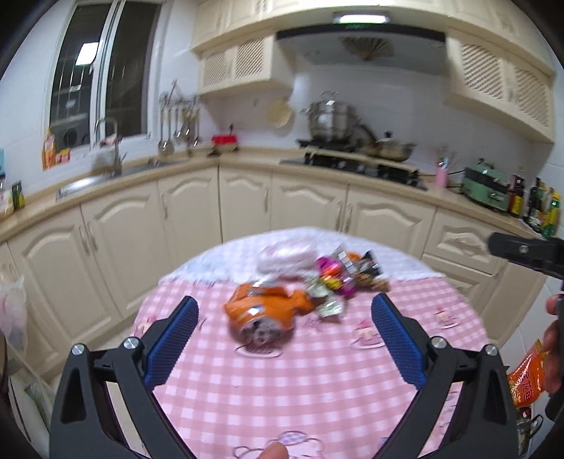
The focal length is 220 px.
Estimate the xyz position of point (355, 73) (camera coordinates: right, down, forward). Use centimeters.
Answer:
(48.9, -111.2, 112.1)

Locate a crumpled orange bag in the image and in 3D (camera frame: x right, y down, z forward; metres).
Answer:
[264,311], at (-0.022, 0.086, 0.238)

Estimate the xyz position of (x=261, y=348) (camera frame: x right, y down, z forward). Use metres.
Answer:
(-0.028, 0.139, 0.243)

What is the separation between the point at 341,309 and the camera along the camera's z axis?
0.280 meters

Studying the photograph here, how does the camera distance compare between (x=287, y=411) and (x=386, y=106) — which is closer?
(x=287, y=411)

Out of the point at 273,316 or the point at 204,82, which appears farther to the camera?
the point at 204,82

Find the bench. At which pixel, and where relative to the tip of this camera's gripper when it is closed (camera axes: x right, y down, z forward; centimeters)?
(282, 388), offset (-0.1, 13.0, 6.2)

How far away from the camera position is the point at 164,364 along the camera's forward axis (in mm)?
68

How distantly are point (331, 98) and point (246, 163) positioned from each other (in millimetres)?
615

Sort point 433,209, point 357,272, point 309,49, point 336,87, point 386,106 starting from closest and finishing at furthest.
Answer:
1. point 357,272
2. point 433,209
3. point 309,49
4. point 386,106
5. point 336,87

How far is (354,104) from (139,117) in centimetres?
160.7

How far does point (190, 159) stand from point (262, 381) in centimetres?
148.2

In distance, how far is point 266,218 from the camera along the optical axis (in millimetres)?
1222

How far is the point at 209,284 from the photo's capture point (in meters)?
0.348

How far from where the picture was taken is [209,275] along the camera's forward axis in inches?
14.40

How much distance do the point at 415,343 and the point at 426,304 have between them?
320 mm

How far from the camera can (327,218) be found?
3.387 ft

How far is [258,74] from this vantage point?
1.165 m

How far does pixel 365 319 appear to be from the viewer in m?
0.290
